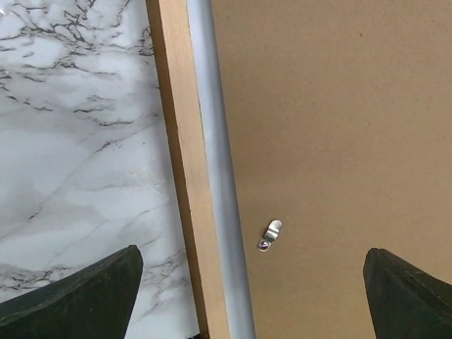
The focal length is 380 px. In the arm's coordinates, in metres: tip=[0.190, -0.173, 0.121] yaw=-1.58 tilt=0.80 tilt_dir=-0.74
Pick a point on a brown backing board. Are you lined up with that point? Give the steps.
Brown backing board: pixel (403, 106)
Where the gripper would land, going straight down: (159, 195)
Error right in the picture: about 0.131 m
Error up in the picture: about 0.052 m
Picture right, in the arm's axes = (cos(yaw), sin(yaw)) = (cos(-1.58), sin(-1.58)) = (-0.009, -1.000)
Picture up, in the arm's axes = (-sin(yaw), cos(yaw)) = (1.000, -0.009)
Move = error right * picture right + error up * picture up = 0.131 * (-0.009, -1.000) + 0.052 * (1.000, -0.009) = (0.051, -0.131) m
Target = tip + move = (0.190, -0.173) + (0.051, -0.131) = (0.241, -0.304) m
Distance to move = sqrt(0.051^2 + (-0.131)^2) = 0.141 m
Lined up (within 0.02 m)? 0.141 >= 0.02, so no
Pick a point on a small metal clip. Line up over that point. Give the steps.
Small metal clip: pixel (271, 234)
Where the gripper would land, going straight down: (159, 195)
Error right in the picture: about 0.063 m
Error up in the picture: about -0.030 m
Picture right, in the arm's axes = (cos(yaw), sin(yaw)) = (cos(-1.58), sin(-1.58)) = (-0.009, -1.000)
Picture up, in the arm's axes = (-sin(yaw), cos(yaw)) = (1.000, -0.009)
Move = error right * picture right + error up * picture up = 0.063 * (-0.009, -1.000) + (-0.030) * (1.000, -0.009) = (-0.031, -0.063) m
Target = tip + move = (0.190, -0.173) + (-0.031, -0.063) = (0.159, -0.236) m
Distance to move = sqrt((-0.031)^2 + (-0.063)^2) = 0.070 m
Lined up to begin with (within 0.02 m)? 0.070 >= 0.02, so no
